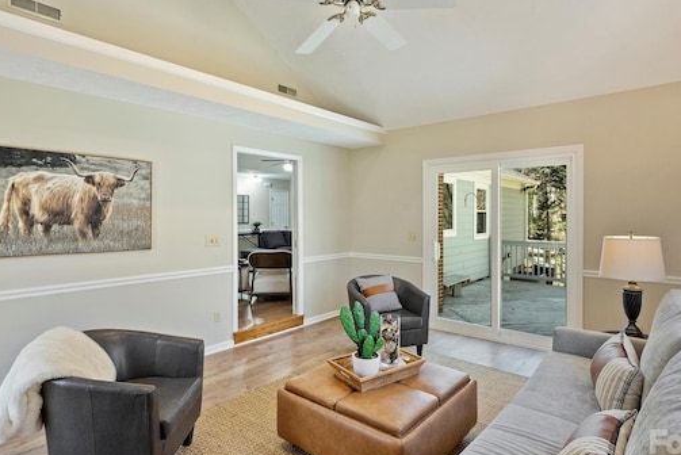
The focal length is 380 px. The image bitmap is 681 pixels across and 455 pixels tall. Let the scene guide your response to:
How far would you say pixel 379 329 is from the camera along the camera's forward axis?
8.30 feet

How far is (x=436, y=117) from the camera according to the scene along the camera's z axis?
15.8 ft

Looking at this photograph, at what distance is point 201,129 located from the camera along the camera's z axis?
4.15 m

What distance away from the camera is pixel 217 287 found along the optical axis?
4.37 meters

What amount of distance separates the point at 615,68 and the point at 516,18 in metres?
1.10

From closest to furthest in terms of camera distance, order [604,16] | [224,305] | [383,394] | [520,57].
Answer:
[383,394] < [604,16] < [520,57] < [224,305]

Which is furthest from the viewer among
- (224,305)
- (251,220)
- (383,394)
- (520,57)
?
(251,220)

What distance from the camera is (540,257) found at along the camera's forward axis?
168 inches

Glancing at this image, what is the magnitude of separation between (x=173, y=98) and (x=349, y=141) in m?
2.44

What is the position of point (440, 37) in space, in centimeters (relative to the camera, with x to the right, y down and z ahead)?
(98, -185, 364)

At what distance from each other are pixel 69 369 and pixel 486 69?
13.6 feet

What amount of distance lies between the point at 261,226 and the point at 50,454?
26.8 ft

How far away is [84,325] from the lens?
11.2 ft

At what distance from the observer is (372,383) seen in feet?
7.59

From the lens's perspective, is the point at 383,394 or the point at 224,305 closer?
the point at 383,394

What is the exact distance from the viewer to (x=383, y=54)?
4.05m

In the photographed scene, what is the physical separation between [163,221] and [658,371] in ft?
13.0

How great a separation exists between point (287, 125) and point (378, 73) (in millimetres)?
1200

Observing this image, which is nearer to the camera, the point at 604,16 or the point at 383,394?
the point at 383,394

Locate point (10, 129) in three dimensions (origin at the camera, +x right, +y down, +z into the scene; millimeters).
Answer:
(-2511, -752, 3011)

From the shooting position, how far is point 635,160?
139 inches

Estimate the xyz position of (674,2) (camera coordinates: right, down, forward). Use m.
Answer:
(2.57, -1.73, 2.80)
